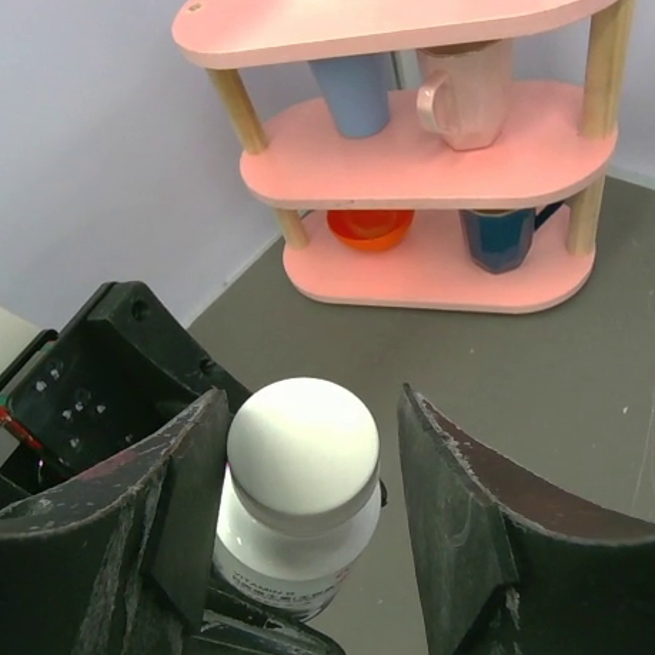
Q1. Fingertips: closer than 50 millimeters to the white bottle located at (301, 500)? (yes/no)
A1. Yes

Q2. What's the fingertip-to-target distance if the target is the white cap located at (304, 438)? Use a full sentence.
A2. The gap from the gripper tips to the white cap located at (304, 438) is around 0.013 meters.

